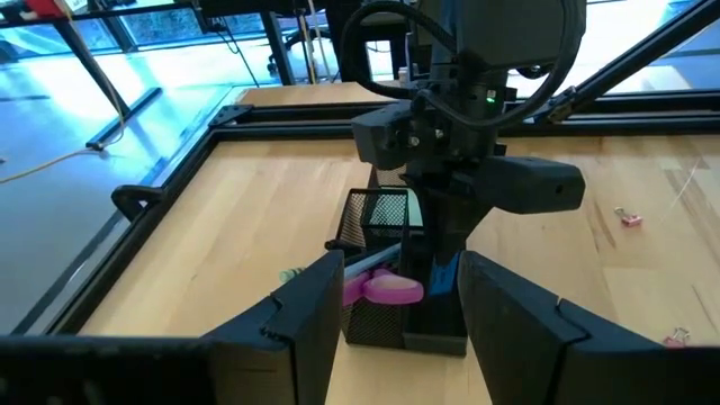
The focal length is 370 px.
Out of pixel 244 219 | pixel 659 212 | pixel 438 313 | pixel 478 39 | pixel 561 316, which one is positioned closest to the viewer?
pixel 561 316

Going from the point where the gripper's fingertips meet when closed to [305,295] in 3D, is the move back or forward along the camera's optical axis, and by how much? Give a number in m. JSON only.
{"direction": "back", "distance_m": 0.035}

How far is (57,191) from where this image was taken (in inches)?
80.65

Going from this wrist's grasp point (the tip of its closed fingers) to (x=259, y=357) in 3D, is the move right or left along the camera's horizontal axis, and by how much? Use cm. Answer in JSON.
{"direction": "left", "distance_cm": 2.3}

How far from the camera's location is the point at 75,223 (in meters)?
1.83

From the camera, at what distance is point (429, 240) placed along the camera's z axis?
292mm

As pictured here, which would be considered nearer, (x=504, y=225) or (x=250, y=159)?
(x=504, y=225)

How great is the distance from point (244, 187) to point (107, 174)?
206.1 centimetres

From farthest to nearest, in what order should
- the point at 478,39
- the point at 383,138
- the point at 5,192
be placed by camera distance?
the point at 5,192 > the point at 383,138 > the point at 478,39

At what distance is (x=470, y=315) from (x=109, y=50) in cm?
435.4

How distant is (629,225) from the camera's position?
0.37m

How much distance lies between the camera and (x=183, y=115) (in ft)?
8.03

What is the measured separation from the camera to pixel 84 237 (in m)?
1.75

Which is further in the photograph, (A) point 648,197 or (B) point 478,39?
(A) point 648,197

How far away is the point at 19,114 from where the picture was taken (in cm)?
282.2

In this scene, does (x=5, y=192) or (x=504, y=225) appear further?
(x=5, y=192)

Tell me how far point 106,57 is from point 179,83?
4.159 ft

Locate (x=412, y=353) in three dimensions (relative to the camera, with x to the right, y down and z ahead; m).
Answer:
(0.043, 0.129, 0.318)

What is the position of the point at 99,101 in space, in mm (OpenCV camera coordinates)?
(-2027, -802, 2770)

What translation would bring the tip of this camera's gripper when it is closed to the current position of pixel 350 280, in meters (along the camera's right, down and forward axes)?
(-0.018, 0.027, 0.117)

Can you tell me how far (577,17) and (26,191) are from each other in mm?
2803

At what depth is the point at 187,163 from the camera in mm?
545

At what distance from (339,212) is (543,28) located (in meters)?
0.31

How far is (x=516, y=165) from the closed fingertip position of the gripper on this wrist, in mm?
141

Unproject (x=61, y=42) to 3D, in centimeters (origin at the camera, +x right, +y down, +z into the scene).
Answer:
(-280.3, -152.1, 334.5)

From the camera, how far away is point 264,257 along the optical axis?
1.375 feet

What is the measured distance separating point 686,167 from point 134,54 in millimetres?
4170
